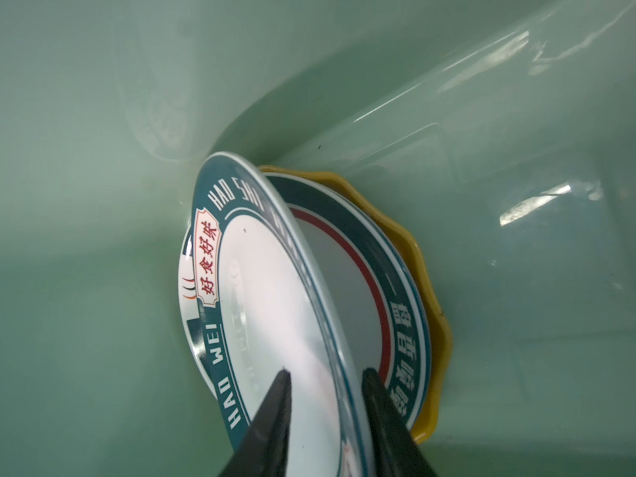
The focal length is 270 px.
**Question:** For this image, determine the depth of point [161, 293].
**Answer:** Roughly 0.202 metres.

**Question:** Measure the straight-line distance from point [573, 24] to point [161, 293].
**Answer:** Roughly 0.273 metres.

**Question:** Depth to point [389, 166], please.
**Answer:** Roughly 0.154 metres.

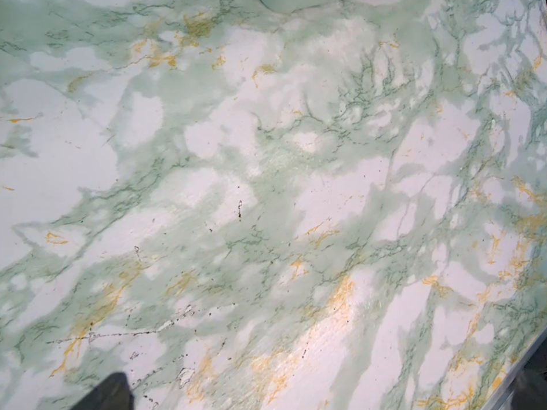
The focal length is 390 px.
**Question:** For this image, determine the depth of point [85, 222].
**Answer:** Roughly 0.266 metres.

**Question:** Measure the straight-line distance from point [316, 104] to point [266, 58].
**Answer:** Roughly 0.056 metres.

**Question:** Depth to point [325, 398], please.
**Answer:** Roughly 0.324 metres.

